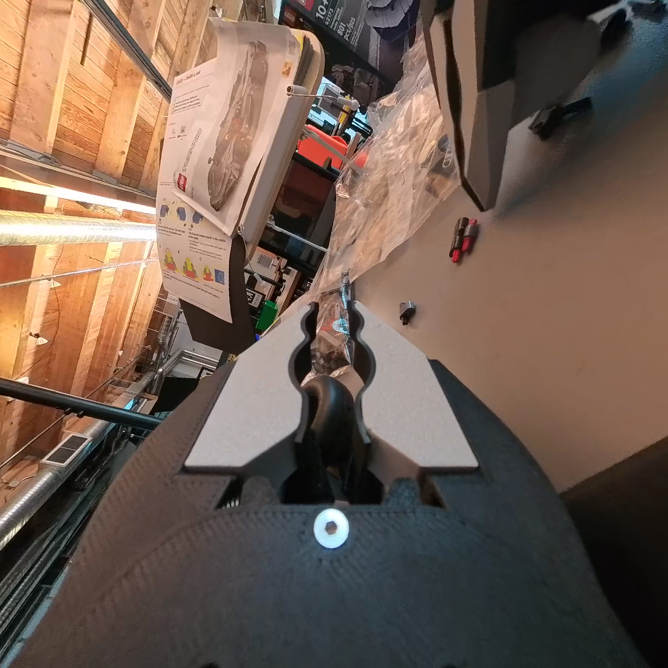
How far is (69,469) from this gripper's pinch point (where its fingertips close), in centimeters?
636.0

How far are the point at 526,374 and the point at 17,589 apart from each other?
676.5 cm

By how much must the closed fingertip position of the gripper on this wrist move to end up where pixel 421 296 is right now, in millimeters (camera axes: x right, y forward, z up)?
(69, 71, 14)

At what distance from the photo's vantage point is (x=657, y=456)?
0.067m

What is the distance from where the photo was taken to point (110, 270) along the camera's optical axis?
465.5 cm

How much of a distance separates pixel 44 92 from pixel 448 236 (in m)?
4.173

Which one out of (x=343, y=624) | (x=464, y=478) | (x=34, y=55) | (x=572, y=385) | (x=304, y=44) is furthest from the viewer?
(x=34, y=55)

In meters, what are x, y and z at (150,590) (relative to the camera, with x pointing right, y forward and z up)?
(-0.028, 0.042, -0.039)

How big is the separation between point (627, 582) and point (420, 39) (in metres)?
0.556

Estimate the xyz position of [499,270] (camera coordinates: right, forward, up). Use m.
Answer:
(0.093, 0.157, 0.036)

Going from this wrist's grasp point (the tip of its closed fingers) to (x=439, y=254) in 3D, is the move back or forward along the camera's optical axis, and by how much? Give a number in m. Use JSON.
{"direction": "forward", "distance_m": 0.070}

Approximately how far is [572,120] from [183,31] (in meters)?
6.782

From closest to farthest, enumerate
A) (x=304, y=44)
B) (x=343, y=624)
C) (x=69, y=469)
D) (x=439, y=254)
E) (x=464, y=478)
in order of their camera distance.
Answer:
1. (x=343, y=624)
2. (x=464, y=478)
3. (x=439, y=254)
4. (x=304, y=44)
5. (x=69, y=469)

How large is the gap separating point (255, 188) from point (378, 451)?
0.427 metres

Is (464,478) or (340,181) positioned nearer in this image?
(464,478)

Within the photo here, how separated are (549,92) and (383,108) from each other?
38.1cm

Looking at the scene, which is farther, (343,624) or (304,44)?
(304,44)

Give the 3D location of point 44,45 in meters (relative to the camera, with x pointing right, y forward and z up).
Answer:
(-2.551, 2.469, 2.539)

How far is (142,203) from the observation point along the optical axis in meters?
3.728

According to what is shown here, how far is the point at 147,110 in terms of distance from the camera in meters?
4.230

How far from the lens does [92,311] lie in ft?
14.529

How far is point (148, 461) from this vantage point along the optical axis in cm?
6.4

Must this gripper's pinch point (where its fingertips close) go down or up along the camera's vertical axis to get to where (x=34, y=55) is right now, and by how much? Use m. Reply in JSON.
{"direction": "up", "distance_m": 2.437}

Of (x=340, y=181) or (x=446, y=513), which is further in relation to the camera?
(x=340, y=181)

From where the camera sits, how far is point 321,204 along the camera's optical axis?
1372 mm

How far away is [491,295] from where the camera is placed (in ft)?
0.510

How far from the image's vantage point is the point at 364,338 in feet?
0.344
